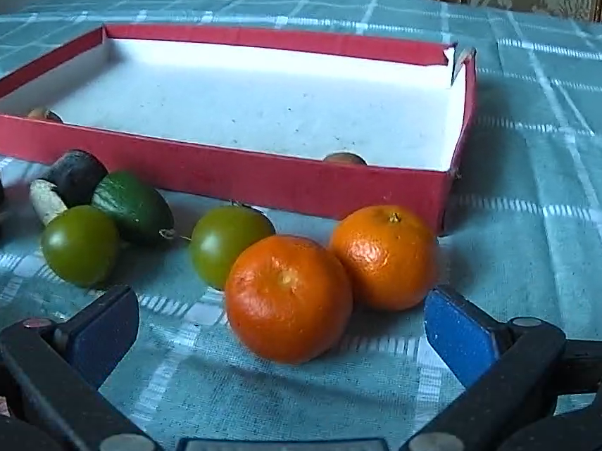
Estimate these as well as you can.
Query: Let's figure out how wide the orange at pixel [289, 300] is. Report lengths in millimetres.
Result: About 43 millimetres across.
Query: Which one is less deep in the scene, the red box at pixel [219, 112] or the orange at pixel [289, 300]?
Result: Looks like the orange.
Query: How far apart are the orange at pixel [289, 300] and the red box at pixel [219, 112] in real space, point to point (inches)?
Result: It comes to 8.3 inches.
